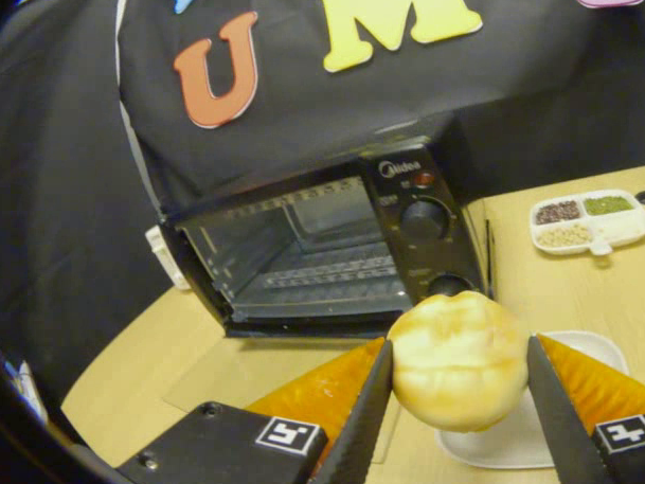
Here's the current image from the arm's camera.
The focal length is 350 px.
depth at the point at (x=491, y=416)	11 centimetres
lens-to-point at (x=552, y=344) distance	11 centimetres
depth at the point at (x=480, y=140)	59 centimetres
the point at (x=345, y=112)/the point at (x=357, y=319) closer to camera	the point at (x=357, y=319)
